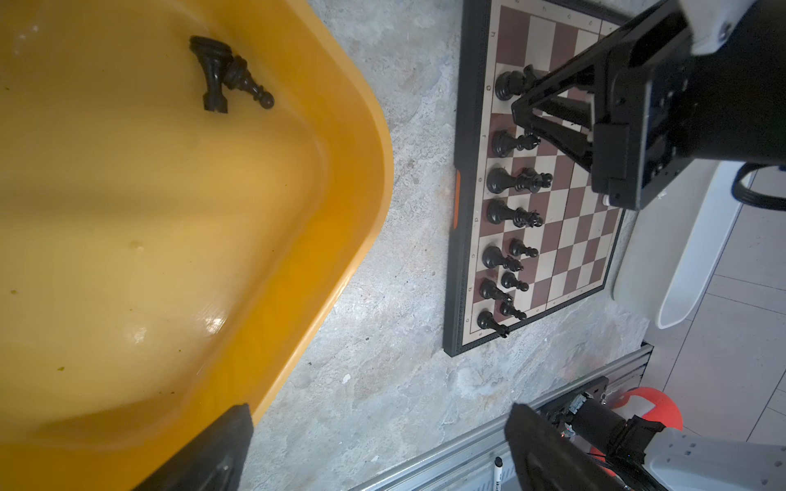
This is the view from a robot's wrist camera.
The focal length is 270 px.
(1) If every pixel's x were replaced by width minus x, which side would the black pawn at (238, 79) land on, left or right?
Solution: Right
(2) If you had to nudge the black pawn out of the gripper's reach, which direction, right or left, in the camera frame would you nudge it?
Solution: Left
